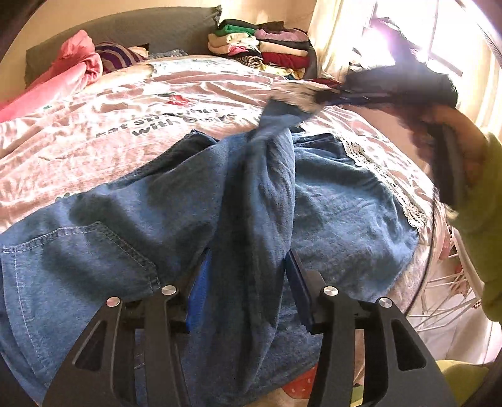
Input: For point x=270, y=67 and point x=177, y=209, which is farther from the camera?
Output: point x=270, y=67
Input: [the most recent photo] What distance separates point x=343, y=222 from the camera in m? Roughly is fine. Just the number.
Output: 0.16
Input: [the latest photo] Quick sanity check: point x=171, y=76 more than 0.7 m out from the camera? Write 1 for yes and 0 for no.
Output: 0
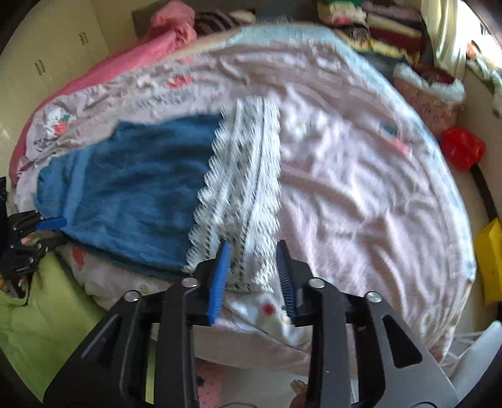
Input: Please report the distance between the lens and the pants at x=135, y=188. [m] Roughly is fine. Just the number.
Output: 0.20
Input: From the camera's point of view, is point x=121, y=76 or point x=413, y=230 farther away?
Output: point x=121, y=76
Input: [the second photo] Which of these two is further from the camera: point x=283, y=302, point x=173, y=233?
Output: point x=173, y=233
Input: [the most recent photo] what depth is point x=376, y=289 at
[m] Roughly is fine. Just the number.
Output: 0.13
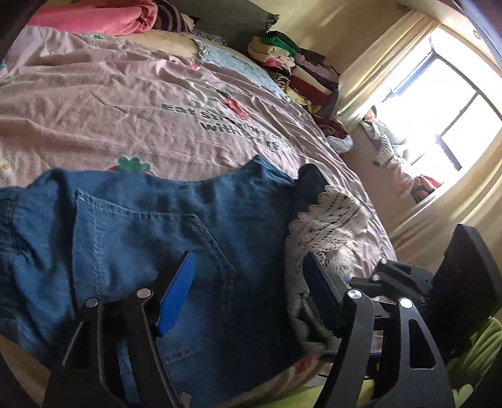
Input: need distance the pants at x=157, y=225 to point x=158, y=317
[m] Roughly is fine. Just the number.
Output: 0.07
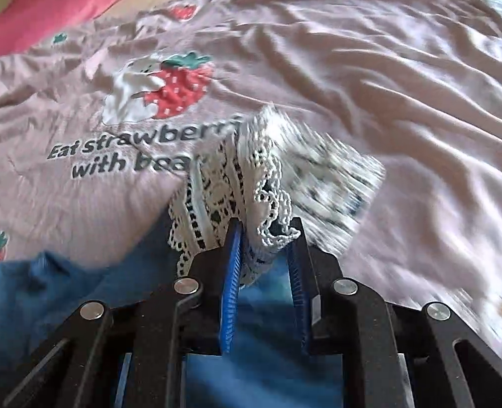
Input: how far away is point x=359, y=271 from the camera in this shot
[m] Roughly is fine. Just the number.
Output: 0.17
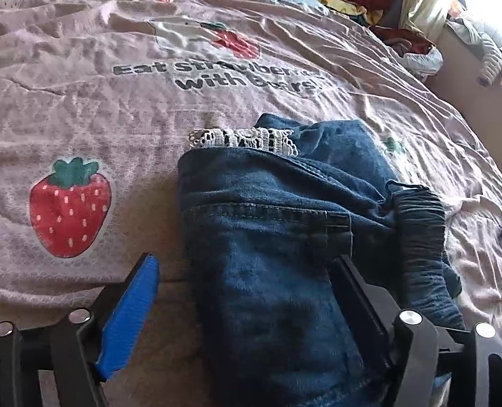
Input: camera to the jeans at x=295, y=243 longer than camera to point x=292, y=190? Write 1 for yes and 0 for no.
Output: 0
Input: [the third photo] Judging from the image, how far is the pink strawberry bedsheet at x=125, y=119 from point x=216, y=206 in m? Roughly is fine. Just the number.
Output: 0.16
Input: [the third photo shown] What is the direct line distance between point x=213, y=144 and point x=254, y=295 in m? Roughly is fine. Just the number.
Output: 0.19
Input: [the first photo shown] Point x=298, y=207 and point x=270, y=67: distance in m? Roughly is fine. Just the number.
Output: 1.74
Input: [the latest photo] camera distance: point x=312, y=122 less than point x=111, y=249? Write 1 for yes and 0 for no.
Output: 0
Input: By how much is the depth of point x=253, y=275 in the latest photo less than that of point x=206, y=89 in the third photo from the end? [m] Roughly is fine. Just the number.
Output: 0.21
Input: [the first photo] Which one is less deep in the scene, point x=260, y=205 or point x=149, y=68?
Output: point x=260, y=205
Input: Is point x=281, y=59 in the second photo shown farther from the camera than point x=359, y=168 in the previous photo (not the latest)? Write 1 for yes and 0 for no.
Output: 1
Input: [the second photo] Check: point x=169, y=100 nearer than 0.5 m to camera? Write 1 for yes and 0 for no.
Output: 1
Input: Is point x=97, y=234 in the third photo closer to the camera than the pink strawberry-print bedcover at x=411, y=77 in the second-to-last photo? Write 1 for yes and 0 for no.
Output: 1
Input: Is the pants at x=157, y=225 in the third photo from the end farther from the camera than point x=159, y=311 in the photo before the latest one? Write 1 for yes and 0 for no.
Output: 1
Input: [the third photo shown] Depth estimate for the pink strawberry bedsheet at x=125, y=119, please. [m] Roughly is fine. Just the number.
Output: 0.18
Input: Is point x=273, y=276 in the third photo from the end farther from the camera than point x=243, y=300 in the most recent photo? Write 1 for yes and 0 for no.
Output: 1
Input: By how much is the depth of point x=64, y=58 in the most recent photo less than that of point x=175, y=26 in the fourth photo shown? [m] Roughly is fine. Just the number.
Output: 0.20
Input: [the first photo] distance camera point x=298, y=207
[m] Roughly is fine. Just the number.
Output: 0.16
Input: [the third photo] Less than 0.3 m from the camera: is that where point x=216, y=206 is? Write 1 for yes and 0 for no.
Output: 1
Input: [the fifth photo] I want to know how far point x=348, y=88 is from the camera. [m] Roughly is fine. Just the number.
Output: 0.37
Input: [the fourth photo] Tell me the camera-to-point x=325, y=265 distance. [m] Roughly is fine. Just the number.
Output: 0.09
